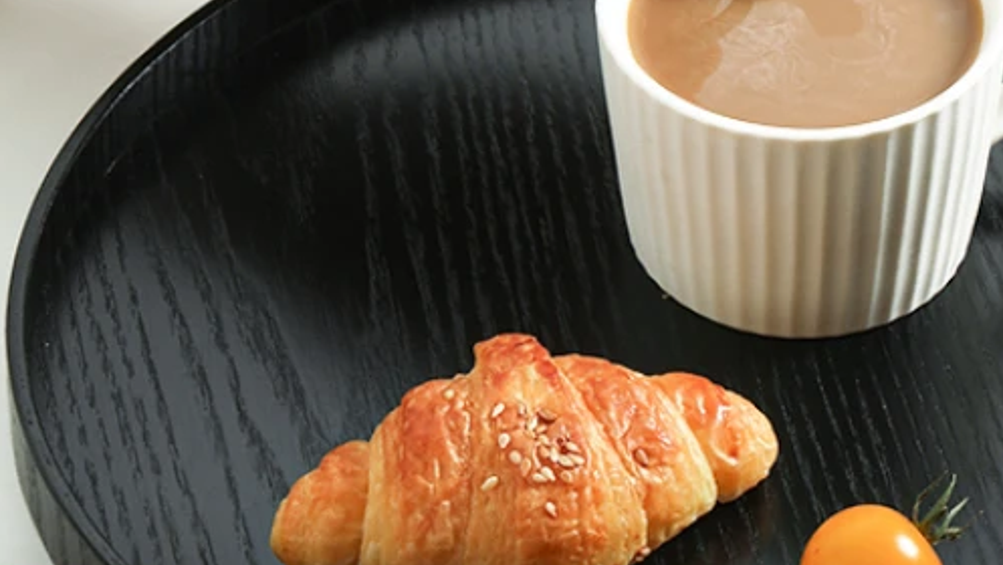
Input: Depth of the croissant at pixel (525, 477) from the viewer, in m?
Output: approx. 0.655m
